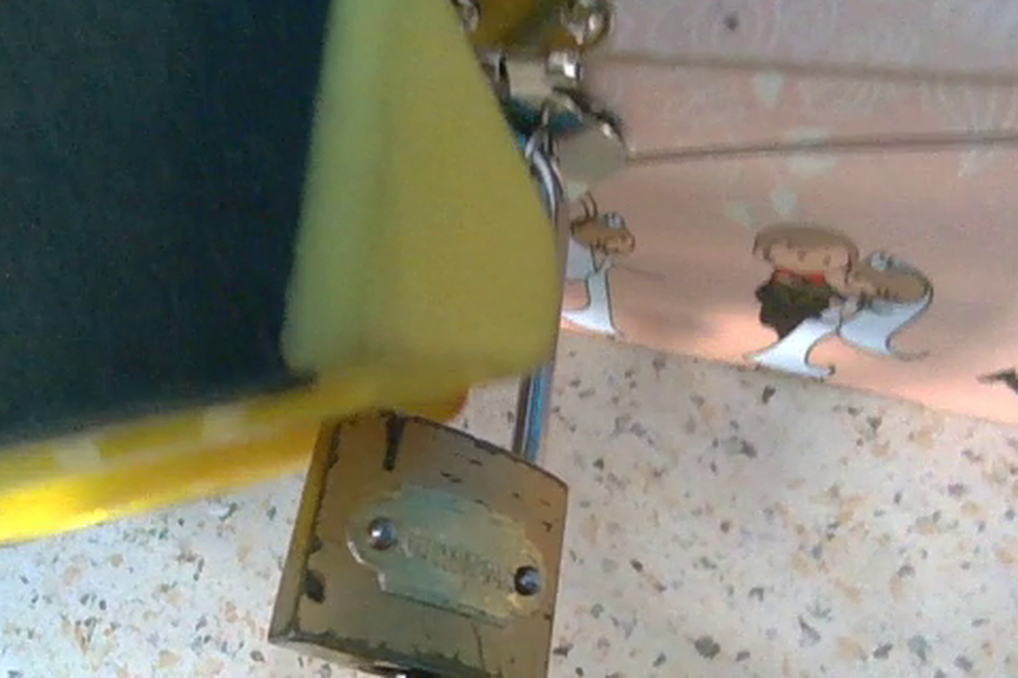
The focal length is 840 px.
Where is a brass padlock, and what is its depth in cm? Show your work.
Location: (428, 530)
Opposite edges: (404, 669), (460, 431)
Apparent size = sqrt((460 - 404)**2 + (669 - 431)**2) = 244 px
Actual size ~ 2.5 cm
Distance = focal length * actual size / apparent size = 840 * 2.5 / 244 = 8.6 cm
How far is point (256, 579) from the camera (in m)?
0.162
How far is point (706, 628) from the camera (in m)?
0.134
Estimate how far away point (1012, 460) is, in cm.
13.4
